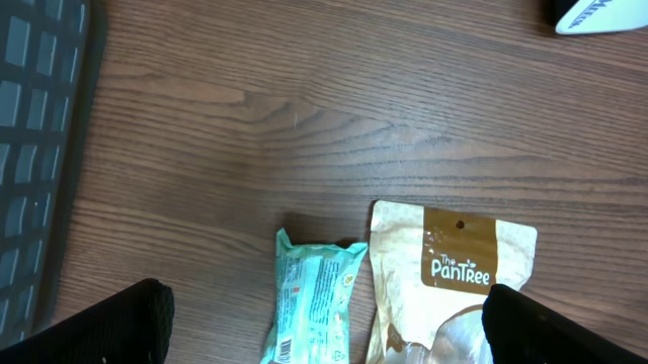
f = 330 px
[request] To approach the teal packet near (316, 268) from the side facing the PanTree pouch near (443, 253), do I come in from the right or left, in the camera view?
A) left
B) right
[reply] B
[request] With the least rotation, the arm should get the PanTree pouch near (443, 253) off the edge of the image. Should the camera yaw right or left?
A) right
B) left
[reply] B
